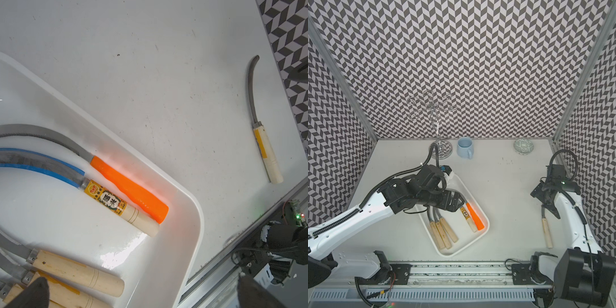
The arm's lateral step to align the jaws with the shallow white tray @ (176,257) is 6 centimetres to the right.
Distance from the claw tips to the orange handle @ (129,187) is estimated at 20 centimetres.
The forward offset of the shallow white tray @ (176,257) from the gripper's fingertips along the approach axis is 14 centimetres.
